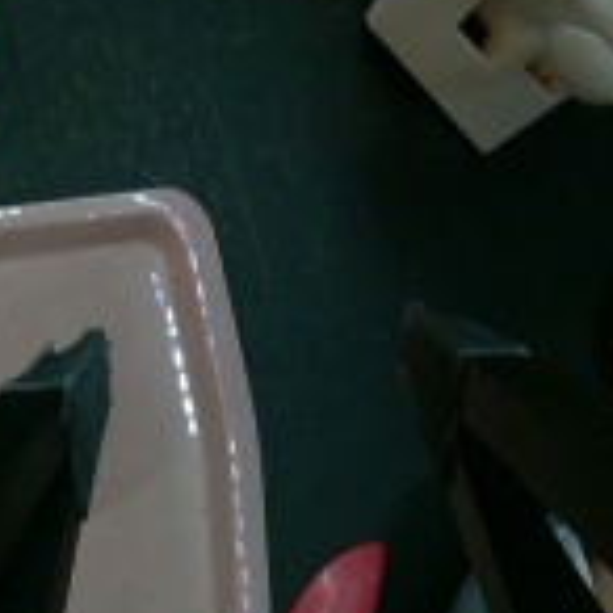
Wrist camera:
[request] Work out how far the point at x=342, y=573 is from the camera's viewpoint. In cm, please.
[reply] 27.1 cm
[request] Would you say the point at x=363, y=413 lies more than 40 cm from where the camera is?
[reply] Nope
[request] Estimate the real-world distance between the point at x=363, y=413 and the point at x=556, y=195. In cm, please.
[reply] 14.2 cm
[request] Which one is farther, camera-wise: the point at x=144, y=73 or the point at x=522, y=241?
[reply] The point at x=522, y=241
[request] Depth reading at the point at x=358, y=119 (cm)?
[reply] 30.7 cm
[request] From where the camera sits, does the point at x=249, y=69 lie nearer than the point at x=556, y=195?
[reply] Yep
